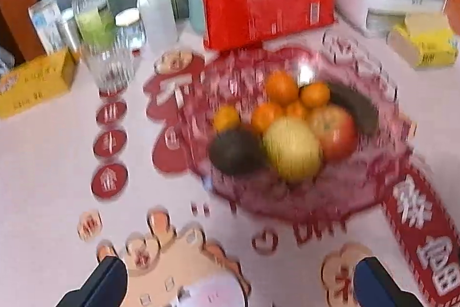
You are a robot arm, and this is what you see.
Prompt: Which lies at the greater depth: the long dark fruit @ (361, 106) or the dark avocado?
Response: the long dark fruit

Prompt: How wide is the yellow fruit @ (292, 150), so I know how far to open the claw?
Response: 5.9 centimetres

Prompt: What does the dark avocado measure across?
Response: 5.7 centimetres

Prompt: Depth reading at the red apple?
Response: 33.2 centimetres

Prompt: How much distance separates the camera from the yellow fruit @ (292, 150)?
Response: 31.2 centimetres

